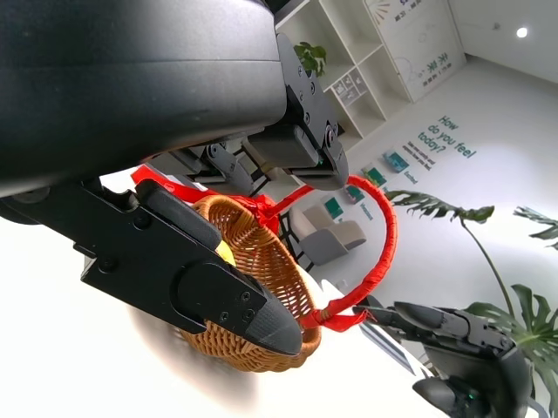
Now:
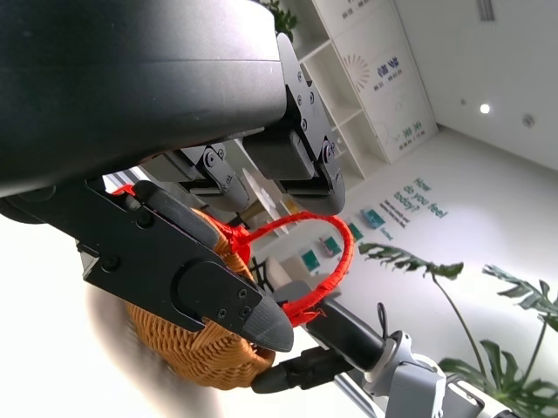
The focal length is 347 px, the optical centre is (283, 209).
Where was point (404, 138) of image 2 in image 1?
[429, 72]
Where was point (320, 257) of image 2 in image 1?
[343, 204]
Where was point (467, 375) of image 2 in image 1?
[497, 319]
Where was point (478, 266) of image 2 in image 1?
[509, 208]
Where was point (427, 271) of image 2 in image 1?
[455, 215]
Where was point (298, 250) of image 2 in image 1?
[320, 198]
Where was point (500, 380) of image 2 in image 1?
[531, 322]
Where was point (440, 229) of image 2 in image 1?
[468, 169]
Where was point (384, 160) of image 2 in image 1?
[406, 99]
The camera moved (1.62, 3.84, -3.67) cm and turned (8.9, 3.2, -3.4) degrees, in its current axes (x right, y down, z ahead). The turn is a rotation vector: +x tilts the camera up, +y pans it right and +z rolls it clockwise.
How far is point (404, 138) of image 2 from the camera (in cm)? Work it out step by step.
In image 1: (429, 72)
Lens distortion: small
With the camera's turn undone = (429, 72) rotated by (-8.9, -3.2, 3.4) degrees = (407, 141)
Disparity in x = 407 - 404 = 3 px, too small to triangulate
Depth by eye ~ 397.9 cm
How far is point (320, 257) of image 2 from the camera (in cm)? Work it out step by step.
In image 1: (343, 204)
Lens distortion: small
With the camera's turn undone = (343, 204) rotated by (-8.9, -3.2, 3.4) degrees = (322, 261)
Disparity in y = 261 - 257 = 4 px, too small to triangulate
Depth by eye ~ 374.1 cm
